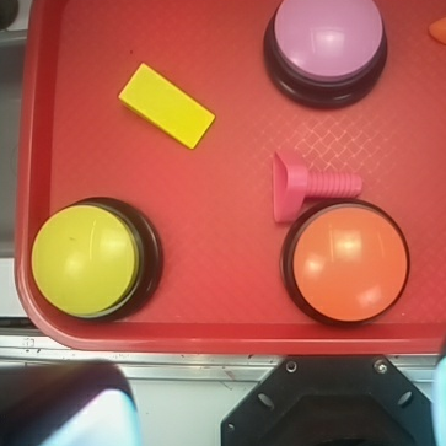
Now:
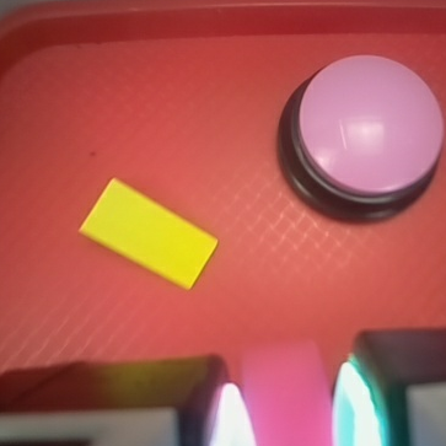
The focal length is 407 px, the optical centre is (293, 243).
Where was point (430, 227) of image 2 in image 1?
[377, 117]
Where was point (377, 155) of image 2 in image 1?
[328, 50]
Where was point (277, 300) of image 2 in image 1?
[254, 161]
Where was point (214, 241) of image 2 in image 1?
[212, 115]
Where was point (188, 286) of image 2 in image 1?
[192, 146]
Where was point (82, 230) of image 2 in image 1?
[119, 97]
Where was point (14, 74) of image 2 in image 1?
out of view
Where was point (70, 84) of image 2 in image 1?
[118, 2]
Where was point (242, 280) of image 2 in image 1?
[230, 145]
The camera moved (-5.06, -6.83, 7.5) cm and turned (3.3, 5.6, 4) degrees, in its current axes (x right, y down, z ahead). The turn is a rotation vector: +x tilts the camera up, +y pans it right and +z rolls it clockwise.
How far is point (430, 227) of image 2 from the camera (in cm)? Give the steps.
Match in image 1: (377, 117)
Lens distortion: small
With the camera's turn undone = (377, 117) rotated by (-3.3, -5.6, -4) degrees = (327, 140)
Shift in x = 327 - 430 = -103 px
Pixels from centre = 327 - 293 = 34 px
Depth = (focal length * move right - pixels from centre * move ahead) / shift = (407 * (-5.06) - 34 * 7.5) / (-103) = (-2059.42 - 255) / (-103) = -2314.42 / (-103) = 22.5 cm
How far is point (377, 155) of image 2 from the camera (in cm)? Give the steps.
Match in image 1: (328, 50)
Lens distortion: small
With the camera's turn undone = (328, 50) rotated by (-3.3, -5.6, -4) degrees = (275, 78)
Shift in x = 275 - 377 = -102 px
Pixels from centre = 275 - 293 = -18 px
Depth = (focal length * move right - pixels from centre * move ahead) / shift = (407 * (-5.06) - (-18) * 7.5) / (-102) = (-2059.42 - (-135)) / (-102) = -1924.42 / (-102) = 18.9 cm
